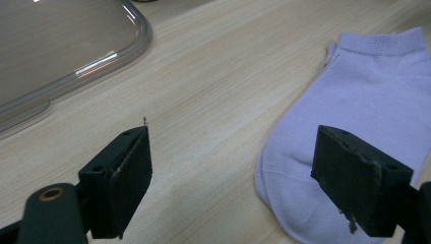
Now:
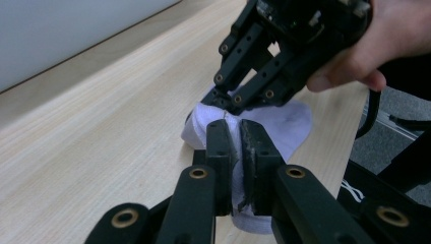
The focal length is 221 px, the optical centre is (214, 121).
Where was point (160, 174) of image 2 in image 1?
[298, 68]
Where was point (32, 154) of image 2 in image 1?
[198, 37]
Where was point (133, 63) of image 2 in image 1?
out of view
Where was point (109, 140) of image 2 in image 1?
[254, 38]
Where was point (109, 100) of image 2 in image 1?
[253, 11]
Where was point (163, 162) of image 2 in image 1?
[301, 61]
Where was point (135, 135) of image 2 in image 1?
[276, 39]
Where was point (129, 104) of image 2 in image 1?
[270, 16]
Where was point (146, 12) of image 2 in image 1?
out of view
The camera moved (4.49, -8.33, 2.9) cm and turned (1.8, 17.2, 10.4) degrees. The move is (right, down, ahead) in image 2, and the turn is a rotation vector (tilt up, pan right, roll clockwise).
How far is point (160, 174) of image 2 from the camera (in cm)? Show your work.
Same point in image 1: (298, 68)
Lens distortion: small
Without the rotation = (298, 68) rotated by (-1.8, -17.2, -10.4) degrees = (219, 71)
Parallax in y = 71 - 174 = -103 px
Pixels from centre = 71 - 121 = -50 px
Depth = (focal length × move down - pixels from centre × move ahead) / parallax = (221 × (-8.33) - (-50) × 2.9) / (-103) = (-1840.93 - (-145)) / (-103) = -1695.93 / (-103) = 16.5 cm
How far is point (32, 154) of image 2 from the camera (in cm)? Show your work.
Same point in image 1: (198, 37)
Lens distortion: small
Without the rotation = (198, 37) rotated by (-1.8, -17.2, -10.4) degrees = (113, 49)
Parallax in y = 49 - 154 = -105 px
Pixels from centre = 49 - 121 = -72 px
Depth = (focal length × move down - pixels from centre × move ahead) / parallax = (221 × (-8.33) - (-72) × 2.9) / (-105) = (-1840.93 - (-208.8)) / (-105) = -1632.13 / (-105) = 15.5 cm
